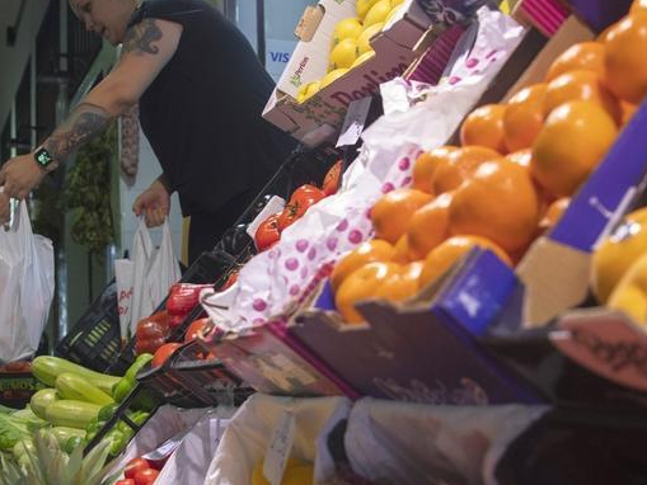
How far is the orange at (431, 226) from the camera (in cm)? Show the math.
Endpoints: (405, 236), (452, 196)
Physical size ≈ 7.9 cm
Apparent size = √((452 − 405)² + (236 − 196)²) = 62 px
Focal length ≈ 1170 px
Distance = focal length × physical size ÷ apparent size = 1170 × 7.9 ÷ 62 = 149.1 cm
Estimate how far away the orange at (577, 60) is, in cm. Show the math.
Endpoints: (548, 68), (604, 54)
Physical size ≈ 7.6 cm
Apparent size = √((604 − 548)² + (68 − 54)²) = 58 px
Distance = focal length × physical size ÷ apparent size = 1170 × 7.6 ÷ 58 = 153.3 cm
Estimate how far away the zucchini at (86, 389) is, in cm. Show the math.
Endpoints: (56, 378), (111, 403)
Physical size ≈ 22.6 cm
Apparent size = √((111 − 56)² + (403 − 378)²) = 60 px
Distance = focal length × physical size ÷ apparent size = 1170 × 22.6 ÷ 60 = 440.7 cm
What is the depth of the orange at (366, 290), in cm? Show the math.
Endpoints: (387, 261), (347, 322)
Physical size ≈ 9.5 cm
Apparent size = √((387 − 347)² + (322 − 261)²) = 73 px
Distance = focal length × physical size ÷ apparent size = 1170 × 9.5 ÷ 73 = 152.3 cm
